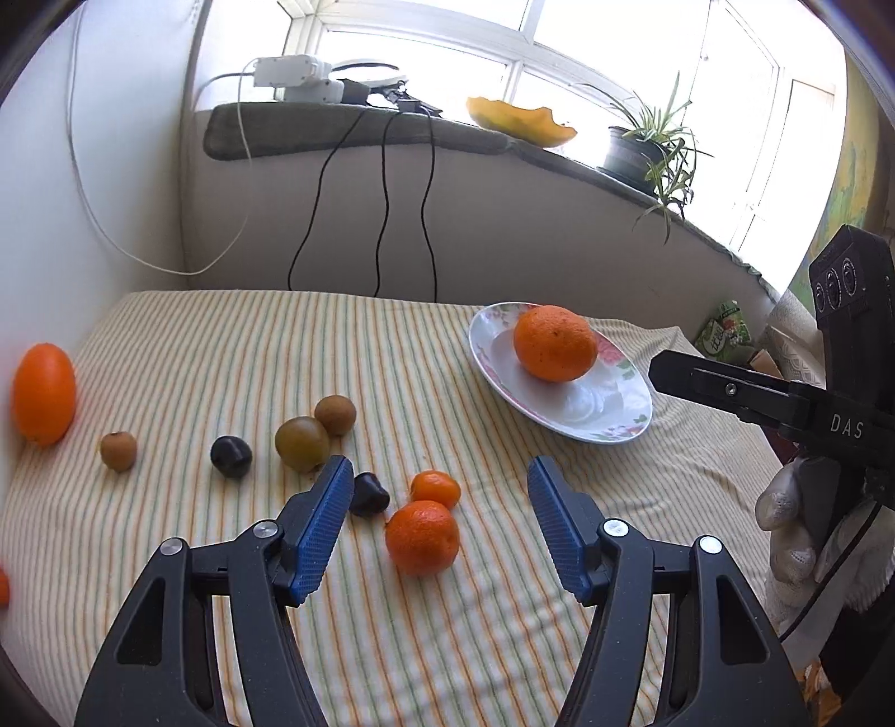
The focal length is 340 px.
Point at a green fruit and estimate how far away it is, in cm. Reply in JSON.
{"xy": [302, 440], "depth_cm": 17.5}
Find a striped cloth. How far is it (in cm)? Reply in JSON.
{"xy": [483, 642], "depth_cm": 13.0}
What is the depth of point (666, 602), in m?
0.15
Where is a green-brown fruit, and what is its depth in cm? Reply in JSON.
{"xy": [334, 412], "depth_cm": 20.0}
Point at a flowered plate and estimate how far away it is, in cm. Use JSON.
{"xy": [604, 407], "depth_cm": 27.9}
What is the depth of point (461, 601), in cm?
14.6
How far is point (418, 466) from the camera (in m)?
0.21
